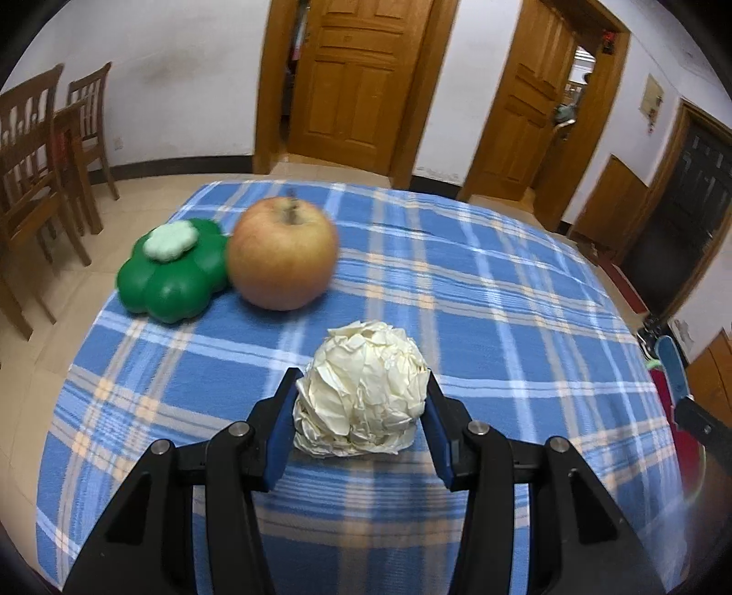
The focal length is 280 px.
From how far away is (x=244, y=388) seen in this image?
0.431 ft

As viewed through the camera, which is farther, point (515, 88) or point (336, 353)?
point (515, 88)

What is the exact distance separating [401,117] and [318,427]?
6.171 ft

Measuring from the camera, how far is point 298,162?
5.824 feet

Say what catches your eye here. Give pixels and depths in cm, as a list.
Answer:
- crumpled paper ball [364, 394]: 8.6 cm
- apple [282, 259]: 13.6 cm

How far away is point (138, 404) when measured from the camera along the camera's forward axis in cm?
10.7

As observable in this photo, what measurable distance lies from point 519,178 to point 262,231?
8.315 feet

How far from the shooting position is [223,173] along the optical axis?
1506mm

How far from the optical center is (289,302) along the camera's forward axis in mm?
154

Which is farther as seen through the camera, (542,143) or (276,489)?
(542,143)

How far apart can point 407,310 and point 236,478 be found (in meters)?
0.156

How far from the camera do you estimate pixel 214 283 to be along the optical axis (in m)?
0.159

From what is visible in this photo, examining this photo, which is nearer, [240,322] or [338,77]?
[240,322]

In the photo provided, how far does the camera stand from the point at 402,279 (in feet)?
0.697

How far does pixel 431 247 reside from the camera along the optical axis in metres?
0.250

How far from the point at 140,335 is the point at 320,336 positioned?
118 mm

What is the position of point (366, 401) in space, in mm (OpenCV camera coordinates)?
(1, 31, 86)

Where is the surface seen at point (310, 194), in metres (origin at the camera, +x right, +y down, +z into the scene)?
(-0.054, -0.114, 0.279)
